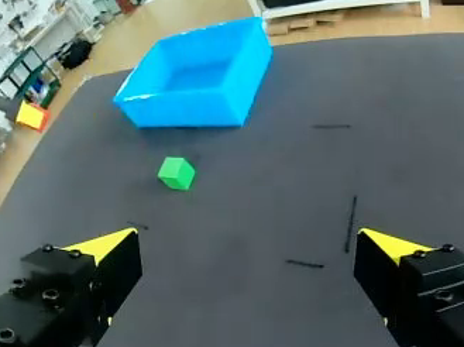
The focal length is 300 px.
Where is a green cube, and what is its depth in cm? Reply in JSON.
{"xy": [178, 175], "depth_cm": 35.3}
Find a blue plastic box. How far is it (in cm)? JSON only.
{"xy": [199, 76], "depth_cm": 53.1}
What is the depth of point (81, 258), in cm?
7.2
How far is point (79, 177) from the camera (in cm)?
47.7
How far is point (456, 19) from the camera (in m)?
1.393
